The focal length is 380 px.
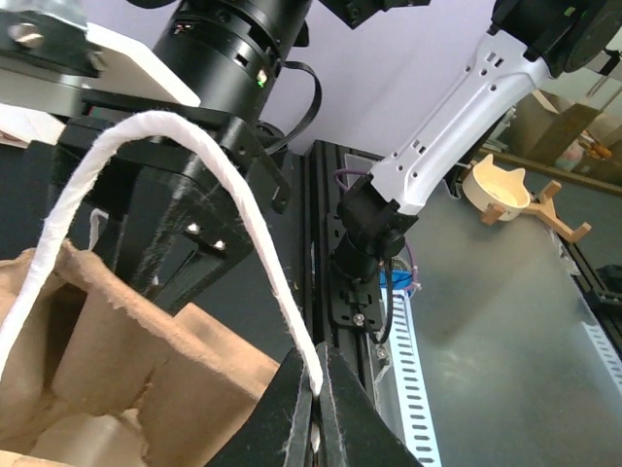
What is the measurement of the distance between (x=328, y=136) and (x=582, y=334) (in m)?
0.56

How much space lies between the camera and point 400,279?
0.56 m

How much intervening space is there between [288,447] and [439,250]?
63.1 cm

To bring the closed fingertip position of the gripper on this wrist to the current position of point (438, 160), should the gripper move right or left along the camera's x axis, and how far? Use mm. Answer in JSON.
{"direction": "right", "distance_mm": 131}

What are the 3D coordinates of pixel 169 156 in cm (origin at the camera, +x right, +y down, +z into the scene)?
(-5.1, -2.8, 13.6)

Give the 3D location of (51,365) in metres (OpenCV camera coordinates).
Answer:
(-0.102, 0.051, 0.148)

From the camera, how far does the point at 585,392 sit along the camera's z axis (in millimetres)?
537

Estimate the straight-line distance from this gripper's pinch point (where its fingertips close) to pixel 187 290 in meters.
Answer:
0.09

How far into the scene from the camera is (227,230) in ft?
0.54

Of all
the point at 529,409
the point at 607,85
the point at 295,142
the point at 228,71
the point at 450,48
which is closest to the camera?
the point at 228,71

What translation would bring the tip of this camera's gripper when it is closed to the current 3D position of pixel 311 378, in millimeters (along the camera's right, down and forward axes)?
(-1, -5, -21)

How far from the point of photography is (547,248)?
2.475 ft

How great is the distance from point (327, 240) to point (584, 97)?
3.07 meters

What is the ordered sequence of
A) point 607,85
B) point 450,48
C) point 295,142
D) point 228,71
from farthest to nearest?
point 607,85
point 295,142
point 450,48
point 228,71

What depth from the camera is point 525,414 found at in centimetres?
48.2

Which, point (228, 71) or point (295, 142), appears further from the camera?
point (295, 142)

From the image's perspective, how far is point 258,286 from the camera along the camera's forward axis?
1.601 feet

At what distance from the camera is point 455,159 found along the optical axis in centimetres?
40.6

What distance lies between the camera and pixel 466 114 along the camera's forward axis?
37.7cm

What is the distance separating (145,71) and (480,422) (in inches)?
19.82

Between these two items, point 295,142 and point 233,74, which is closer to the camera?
point 233,74

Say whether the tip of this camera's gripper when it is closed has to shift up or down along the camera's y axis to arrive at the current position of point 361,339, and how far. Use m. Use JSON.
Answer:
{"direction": "down", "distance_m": 0.096}

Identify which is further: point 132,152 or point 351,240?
point 351,240

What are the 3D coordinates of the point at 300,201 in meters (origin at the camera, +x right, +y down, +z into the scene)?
(-0.020, -0.056, 0.637)

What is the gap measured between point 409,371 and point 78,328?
0.42 meters

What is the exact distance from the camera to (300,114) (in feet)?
2.33

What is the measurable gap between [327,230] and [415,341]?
0.20 meters
